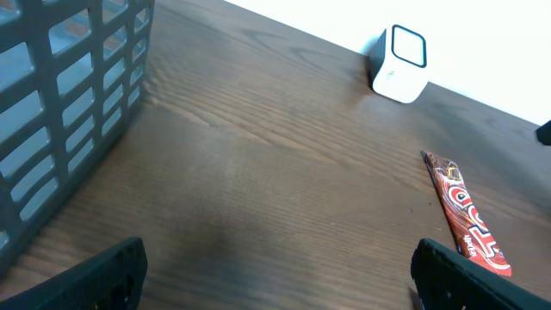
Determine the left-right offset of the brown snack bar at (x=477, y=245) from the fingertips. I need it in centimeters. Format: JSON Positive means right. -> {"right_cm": 22.8}
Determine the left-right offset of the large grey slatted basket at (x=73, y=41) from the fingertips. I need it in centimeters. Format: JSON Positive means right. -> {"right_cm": -9.5}
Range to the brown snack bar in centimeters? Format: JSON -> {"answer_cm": 31.5}
